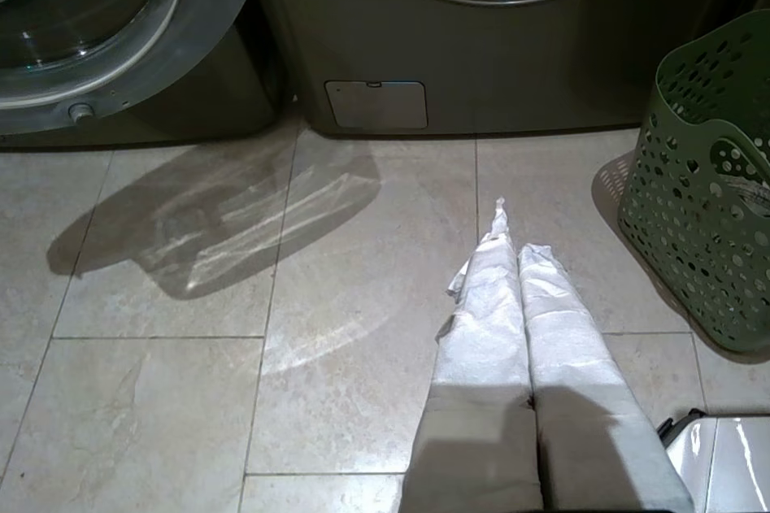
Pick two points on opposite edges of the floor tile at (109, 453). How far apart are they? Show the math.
Real size ≈ 32.8 cm
Endpoints: (15, 454), (245, 452)
Size in pixels = √((245 - 15)² + (454 - 452)²) = 230 px
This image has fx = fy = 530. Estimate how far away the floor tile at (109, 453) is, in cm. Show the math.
Depth = focal length × real size / size in pixels = 530 × 32.8 / 230 = 75.6 cm
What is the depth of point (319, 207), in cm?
90.8
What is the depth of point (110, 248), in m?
0.875
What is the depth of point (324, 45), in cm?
76.8
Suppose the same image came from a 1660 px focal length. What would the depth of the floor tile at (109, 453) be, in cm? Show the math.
Depth = focal length × real size / size in pixels = 1660 × 32.8 / 230 = 236.7 cm
